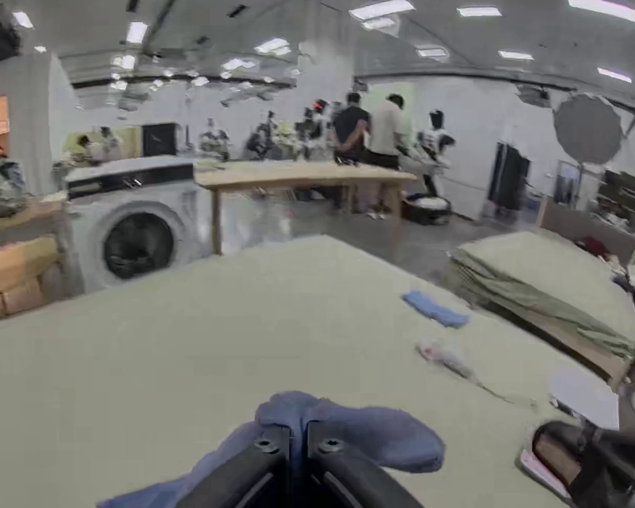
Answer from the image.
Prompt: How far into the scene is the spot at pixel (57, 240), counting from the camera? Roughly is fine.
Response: approximately 110 centimeters

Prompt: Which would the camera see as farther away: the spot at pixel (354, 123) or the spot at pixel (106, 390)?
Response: the spot at pixel (354, 123)

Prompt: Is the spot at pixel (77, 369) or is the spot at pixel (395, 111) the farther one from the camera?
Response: the spot at pixel (395, 111)

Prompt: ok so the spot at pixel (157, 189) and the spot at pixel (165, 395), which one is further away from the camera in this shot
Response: the spot at pixel (157, 189)

